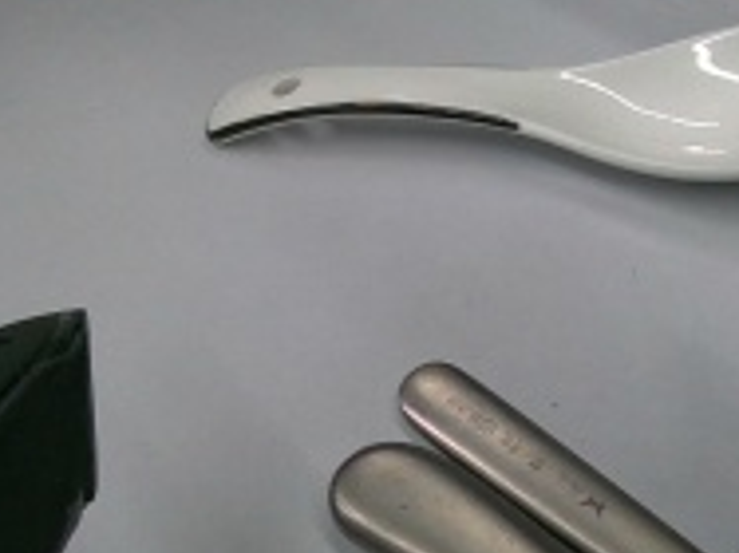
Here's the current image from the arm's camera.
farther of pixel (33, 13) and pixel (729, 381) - pixel (33, 13)
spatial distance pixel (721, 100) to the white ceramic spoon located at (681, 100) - 0.007m
